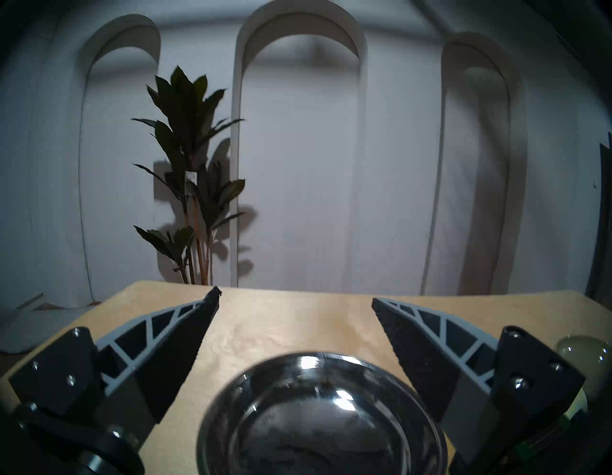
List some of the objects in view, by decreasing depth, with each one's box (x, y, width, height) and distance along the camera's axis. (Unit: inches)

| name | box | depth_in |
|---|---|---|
| green potted plant | [132, 66, 113, 219] | 50.6 |
| green potted plant | [134, 226, 60, 58] | 46.6 |
| shiny metal bowl | [196, 353, 251, 122] | 8.5 |

